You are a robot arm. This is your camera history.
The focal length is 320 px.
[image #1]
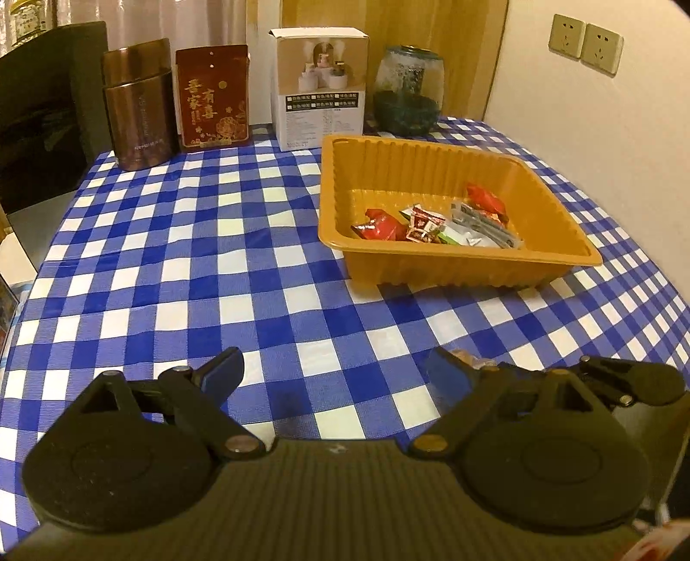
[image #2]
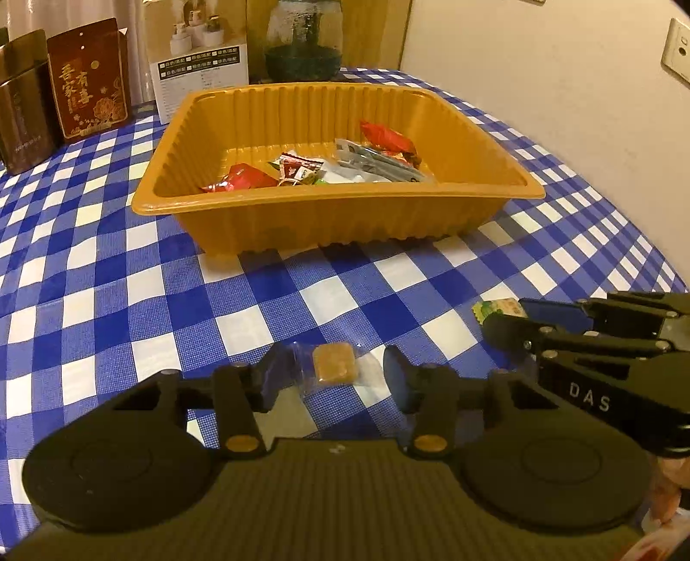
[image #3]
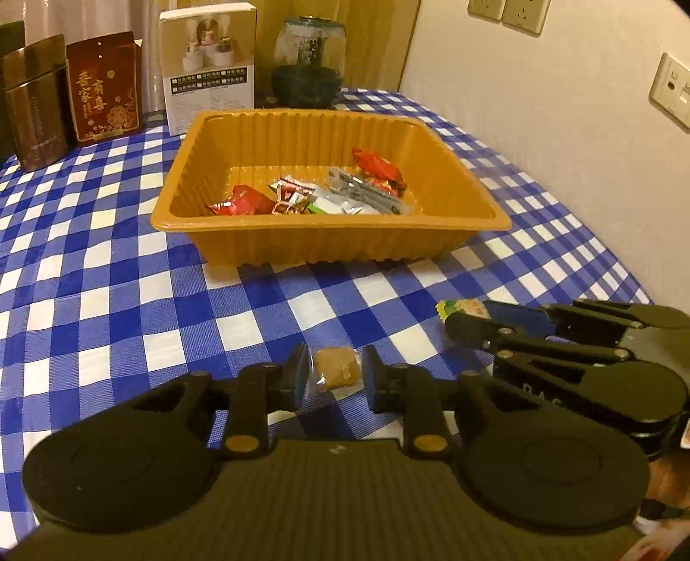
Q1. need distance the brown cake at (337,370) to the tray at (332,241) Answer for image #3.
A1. The distance is about 112 millimeters.

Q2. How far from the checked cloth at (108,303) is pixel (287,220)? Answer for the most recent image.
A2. About 155 millimeters apart.

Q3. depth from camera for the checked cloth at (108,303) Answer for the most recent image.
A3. 202 millimeters, roughly.

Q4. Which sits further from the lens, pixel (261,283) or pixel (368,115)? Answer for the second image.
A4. The farther one is pixel (368,115).

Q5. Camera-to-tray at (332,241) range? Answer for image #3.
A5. I'd say 236 millimeters.

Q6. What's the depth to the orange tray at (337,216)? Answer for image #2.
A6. About 194 millimeters.

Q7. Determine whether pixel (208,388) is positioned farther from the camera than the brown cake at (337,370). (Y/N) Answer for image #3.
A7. N

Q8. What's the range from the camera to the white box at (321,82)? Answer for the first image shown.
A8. 404 millimeters from the camera.

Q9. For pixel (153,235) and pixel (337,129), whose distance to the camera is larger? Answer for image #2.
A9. Pixel (337,129) is more distant.

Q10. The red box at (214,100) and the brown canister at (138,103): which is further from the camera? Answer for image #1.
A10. Probably the red box.

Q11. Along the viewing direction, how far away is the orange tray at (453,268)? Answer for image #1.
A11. I'd say 257 millimeters.

